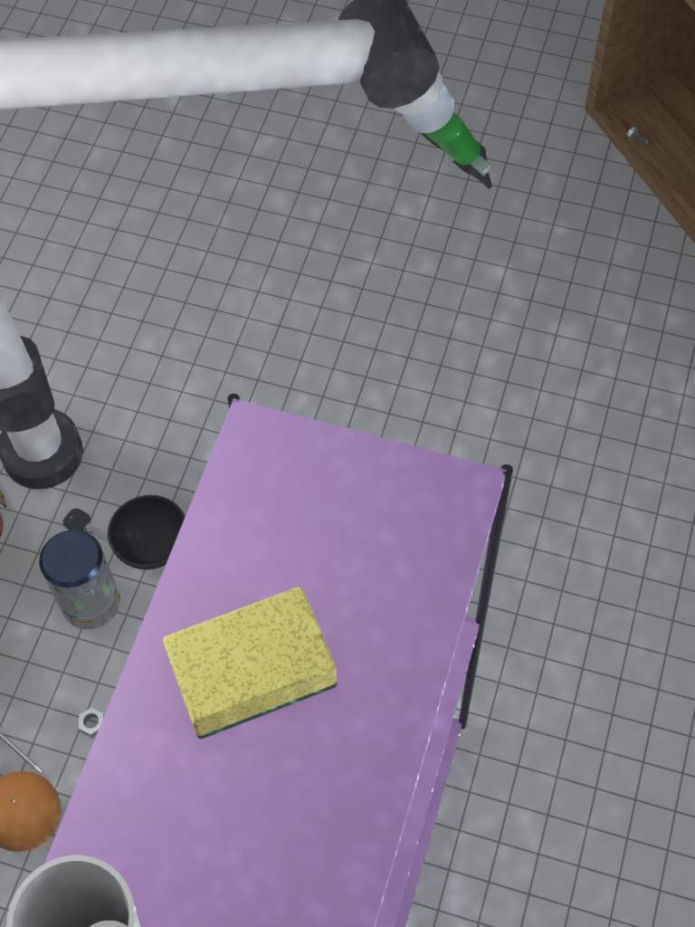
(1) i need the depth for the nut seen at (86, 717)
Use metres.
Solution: 1.48
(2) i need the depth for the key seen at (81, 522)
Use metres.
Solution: 1.60
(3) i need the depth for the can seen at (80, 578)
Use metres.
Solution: 1.44
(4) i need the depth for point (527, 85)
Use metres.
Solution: 1.91
